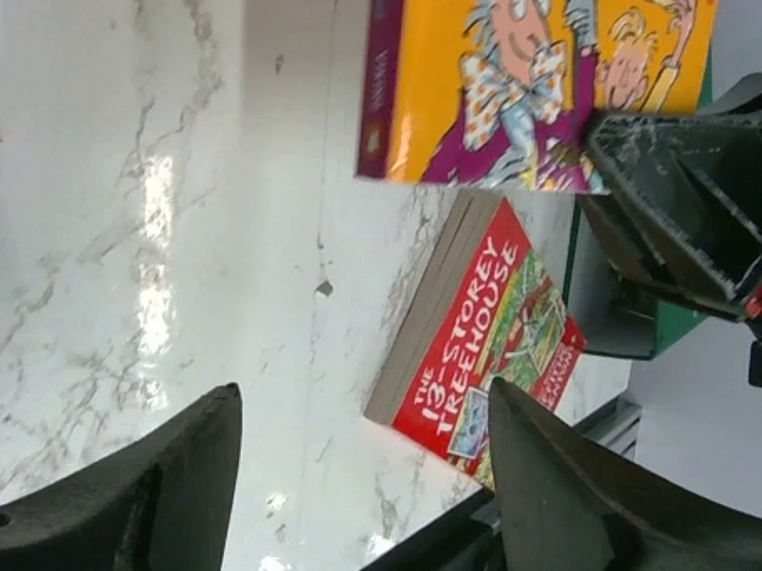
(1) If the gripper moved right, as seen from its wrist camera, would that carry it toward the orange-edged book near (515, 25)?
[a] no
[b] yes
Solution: b
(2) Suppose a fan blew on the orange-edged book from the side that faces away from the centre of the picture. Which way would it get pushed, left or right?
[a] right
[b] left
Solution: b
